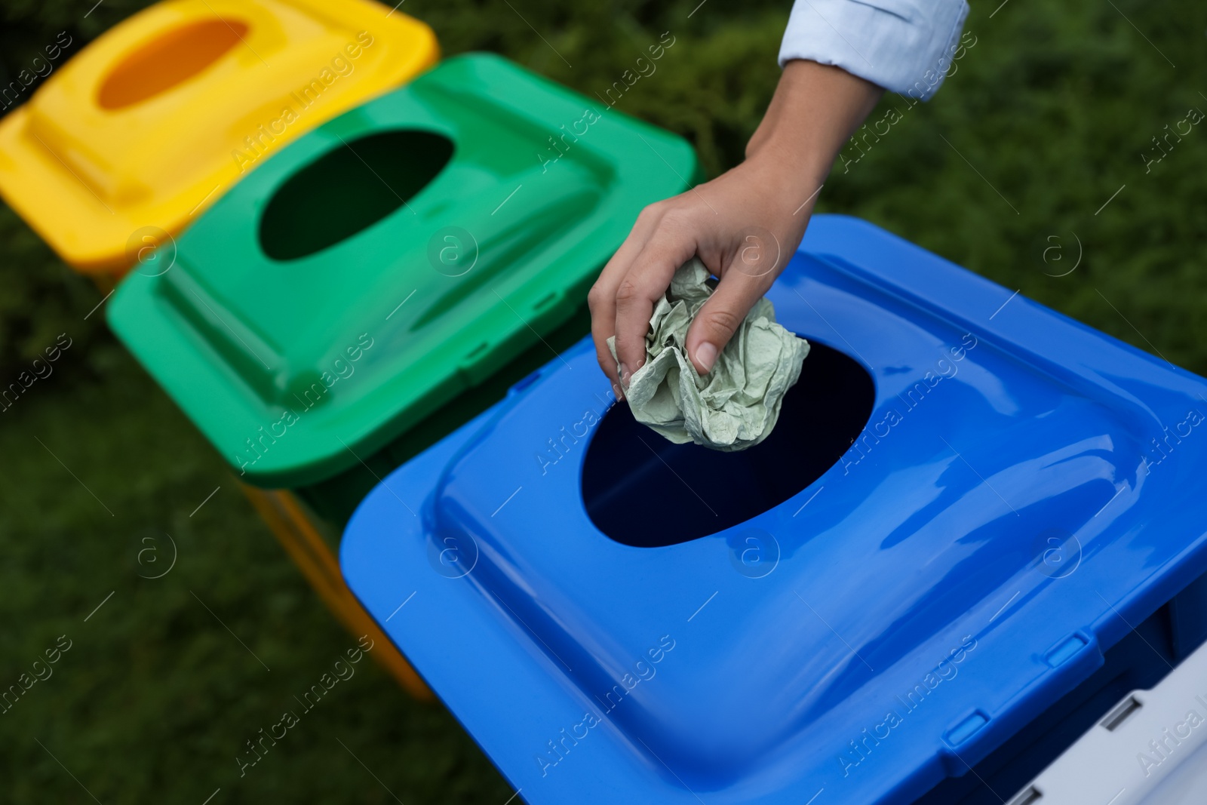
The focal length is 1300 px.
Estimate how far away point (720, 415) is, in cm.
64.2
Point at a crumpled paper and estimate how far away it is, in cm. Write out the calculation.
Position in the image: (730, 379)
Endpoints: (609, 338), (781, 400)
Span in the image = sqrt((781 - 609)**2 + (400 - 338)**2) = 183 px
True span ~ 9.1 cm
Depth = focal length * true span / span in the image = 1300 * 9.1 / 183 = 64.6 cm
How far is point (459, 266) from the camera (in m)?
0.838
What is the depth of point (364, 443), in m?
0.806
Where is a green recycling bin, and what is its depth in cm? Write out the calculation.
Position in the image: (392, 271)
Endpoints: (180, 402), (639, 122)
Span in the image = sqrt((639 - 180)**2 + (402 - 122)**2) = 538 px
True span ~ 35.6 cm
Depth = focal length * true span / span in the image = 1300 * 35.6 / 538 = 86.0 cm
